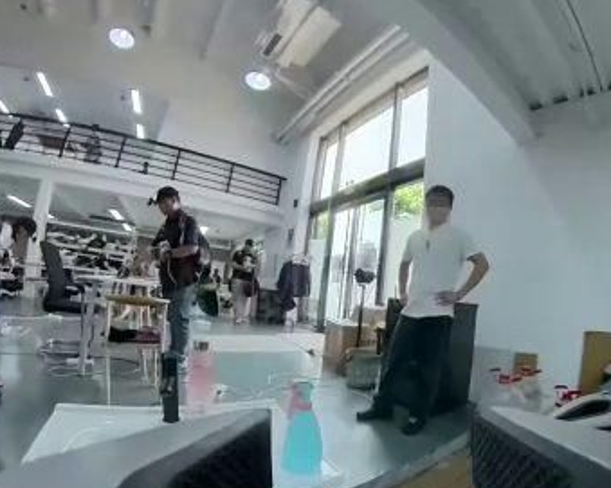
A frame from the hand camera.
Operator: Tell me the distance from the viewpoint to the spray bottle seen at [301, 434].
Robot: Roughly 46.9 centimetres from the viewpoint.
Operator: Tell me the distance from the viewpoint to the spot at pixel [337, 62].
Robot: Roughly 544.4 centimetres from the viewpoint.
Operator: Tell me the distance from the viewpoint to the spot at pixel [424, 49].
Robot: Roughly 376.8 centimetres from the viewpoint.
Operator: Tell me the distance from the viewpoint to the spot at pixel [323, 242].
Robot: Roughly 582.7 centimetres from the viewpoint.
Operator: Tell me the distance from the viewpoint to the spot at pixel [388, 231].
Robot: Roughly 410.0 centimetres from the viewpoint.
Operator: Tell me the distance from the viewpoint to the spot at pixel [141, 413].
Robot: Roughly 64.7 centimetres from the viewpoint.
